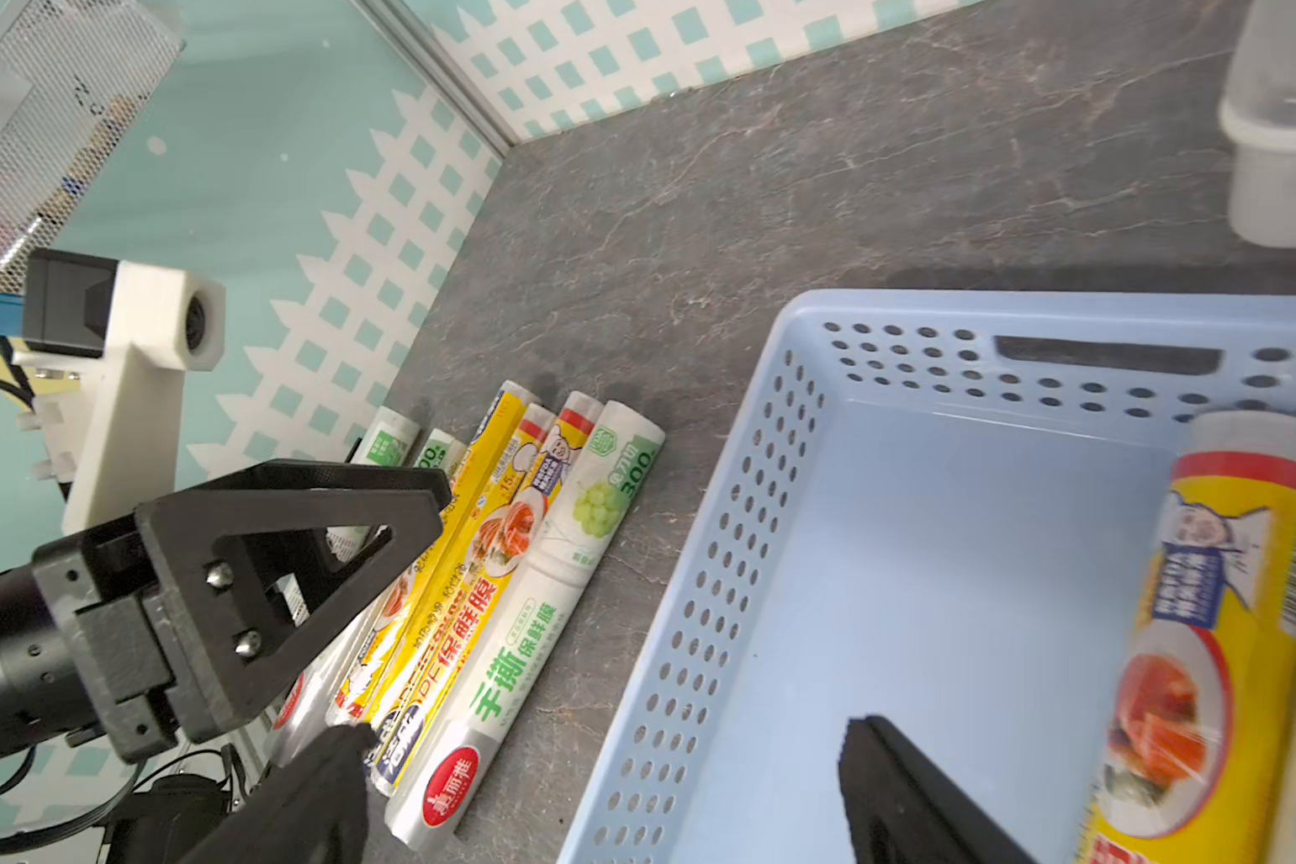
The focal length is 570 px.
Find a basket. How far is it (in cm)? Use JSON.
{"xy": [917, 553], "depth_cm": 28.9}
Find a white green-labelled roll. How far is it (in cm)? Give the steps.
Location: (446, 771)
Endpoints: (494, 614), (552, 646)
Size in the image = √((552 − 494)² + (646 − 614)²) = 66 px
True size ≈ 4.4 cm
Depth = focal length × true size ÷ size in the image = 570 × 4.4 ÷ 66 = 38.0 cm
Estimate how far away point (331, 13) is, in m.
0.677
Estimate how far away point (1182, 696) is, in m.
0.188
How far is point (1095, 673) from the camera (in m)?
0.232
